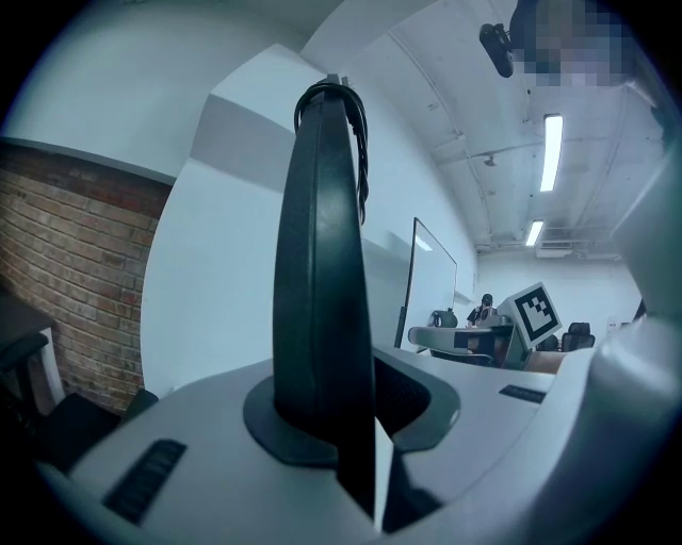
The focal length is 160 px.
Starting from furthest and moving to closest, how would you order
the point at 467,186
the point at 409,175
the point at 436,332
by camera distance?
the point at 467,186 > the point at 409,175 > the point at 436,332

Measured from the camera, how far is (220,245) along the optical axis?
42.0 centimetres

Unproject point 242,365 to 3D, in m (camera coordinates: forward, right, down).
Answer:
(0.443, -0.334, 0.327)

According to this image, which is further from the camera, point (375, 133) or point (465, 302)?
point (465, 302)

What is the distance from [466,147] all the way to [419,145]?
0.570m

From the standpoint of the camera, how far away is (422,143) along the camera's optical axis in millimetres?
1492

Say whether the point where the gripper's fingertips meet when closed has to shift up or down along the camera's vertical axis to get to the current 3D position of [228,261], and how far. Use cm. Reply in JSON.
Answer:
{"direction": "up", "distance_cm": 7.7}

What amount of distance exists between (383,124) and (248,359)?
172.2cm

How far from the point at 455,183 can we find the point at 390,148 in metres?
1.584

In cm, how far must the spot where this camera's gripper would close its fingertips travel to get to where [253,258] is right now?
48.7

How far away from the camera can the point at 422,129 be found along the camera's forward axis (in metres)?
1.321

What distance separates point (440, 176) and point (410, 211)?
49.64 inches

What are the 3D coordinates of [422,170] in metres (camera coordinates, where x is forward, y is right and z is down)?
(1.431, 0.847, -1.031)

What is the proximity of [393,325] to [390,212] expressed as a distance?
895 millimetres

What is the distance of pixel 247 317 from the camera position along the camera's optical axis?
0.468 metres

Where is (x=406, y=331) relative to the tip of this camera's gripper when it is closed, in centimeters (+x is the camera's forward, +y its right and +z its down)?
(73.8, 36.2, 30.7)

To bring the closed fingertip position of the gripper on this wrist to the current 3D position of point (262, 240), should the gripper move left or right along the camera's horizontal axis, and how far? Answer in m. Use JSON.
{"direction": "left", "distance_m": 0.273}

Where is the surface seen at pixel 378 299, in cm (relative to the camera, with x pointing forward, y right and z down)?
(114.4, 27.1, 22.6)

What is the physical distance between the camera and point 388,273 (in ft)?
3.984

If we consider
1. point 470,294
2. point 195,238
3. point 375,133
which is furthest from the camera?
point 470,294

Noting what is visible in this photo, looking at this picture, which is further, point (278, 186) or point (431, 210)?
point (431, 210)

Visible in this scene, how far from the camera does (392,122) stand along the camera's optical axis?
111.5cm

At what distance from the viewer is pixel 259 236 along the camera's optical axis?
49.7 centimetres

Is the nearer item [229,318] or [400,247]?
[229,318]

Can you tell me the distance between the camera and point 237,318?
44.8cm

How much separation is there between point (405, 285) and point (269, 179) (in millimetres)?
1297

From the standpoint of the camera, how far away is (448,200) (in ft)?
6.358
